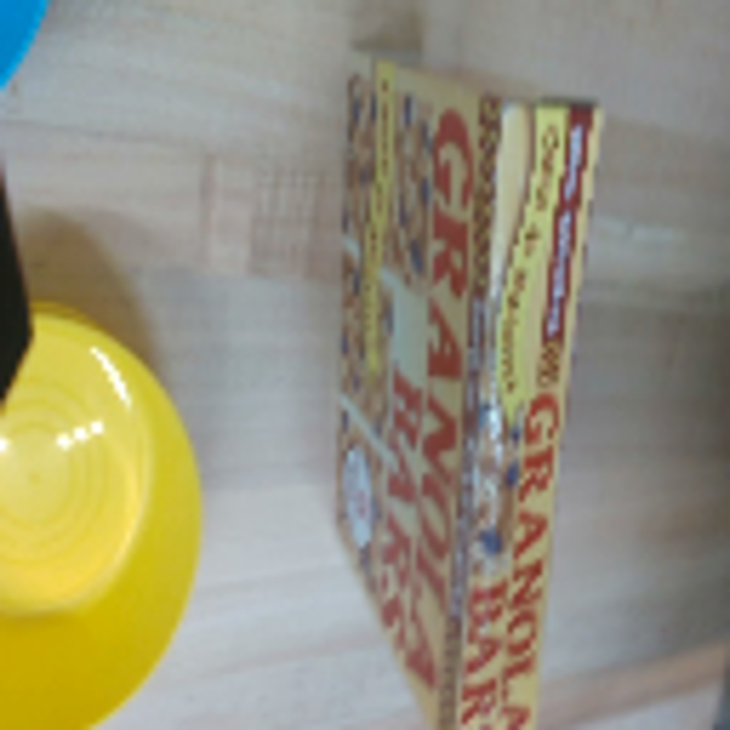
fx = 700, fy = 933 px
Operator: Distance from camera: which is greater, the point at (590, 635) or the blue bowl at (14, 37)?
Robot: the point at (590, 635)
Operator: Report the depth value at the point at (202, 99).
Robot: 27.7 cm
